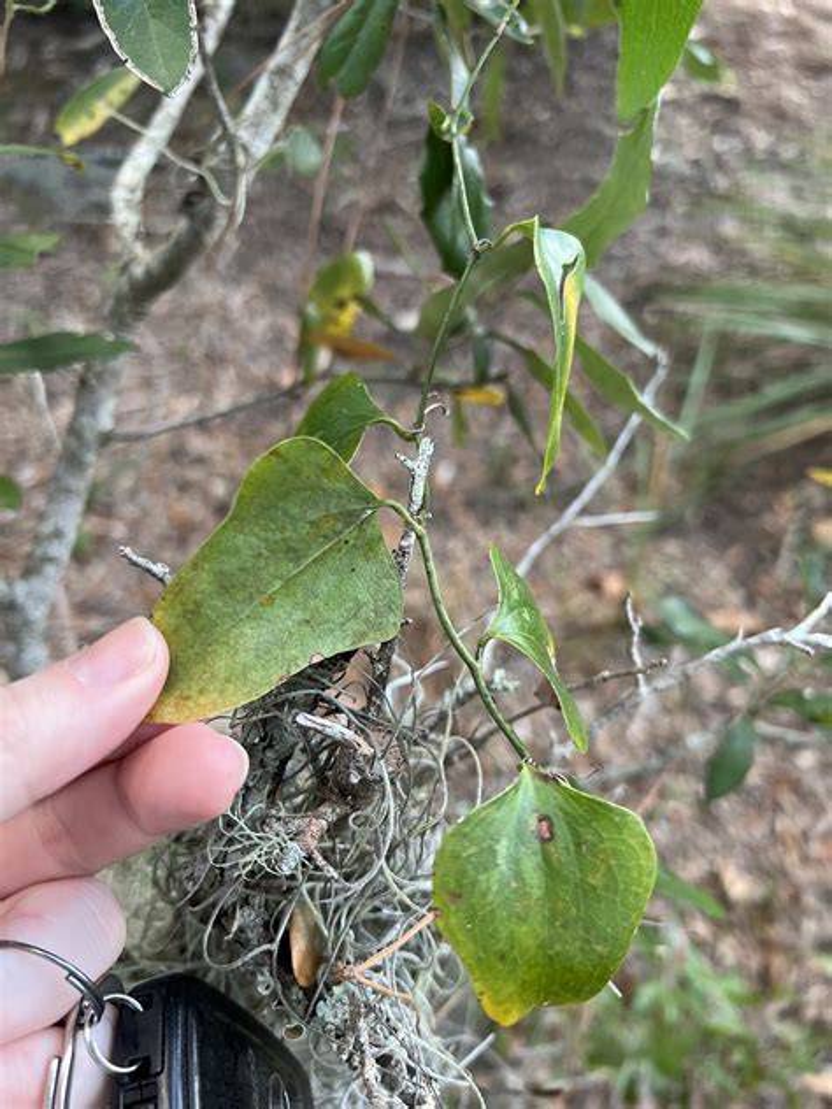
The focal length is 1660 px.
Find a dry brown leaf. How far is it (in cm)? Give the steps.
Pixel: (306, 943)
Edges: (304, 897), (306, 988)
Size in the image = √((306 − 304)² + (988 − 897)²) = 91 px
Actual size ≈ 1.9 cm
Distance = focal length × actual size / size in the image = 1660 × 1.9 / 91 = 34.7 cm
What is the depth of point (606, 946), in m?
0.293
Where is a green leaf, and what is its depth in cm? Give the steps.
Pixel: (278, 583)
Edges: (165, 720), (358, 481)
Size in the image = √((358 − 165)² + (720 − 481)²) = 307 px
Actual size ≈ 5.6 cm
Distance = focal length × actual size / size in the image = 1660 × 5.6 / 307 = 30.3 cm
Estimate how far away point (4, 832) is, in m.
0.363
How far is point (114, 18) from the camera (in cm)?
32.1
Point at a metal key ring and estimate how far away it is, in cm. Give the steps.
Pixel: (95, 1023)
Edges: (102, 1069), (114, 994)
Size in the image = √((114 − 102)² + (1069 − 994)²) = 76 px
Actual size ≈ 1.6 cm
Distance = focal length × actual size / size in the image = 1660 × 1.6 / 76 = 34.9 cm
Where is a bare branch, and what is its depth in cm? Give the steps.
Pixel: (595, 478)
Edges: (523, 576), (669, 365)
Size in the image = √((669 − 523)² + (576 − 365)²) = 257 px
Actual size ≈ 7.4 cm
Distance = focal length × actual size / size in the image = 1660 × 7.4 / 257 = 47.8 cm
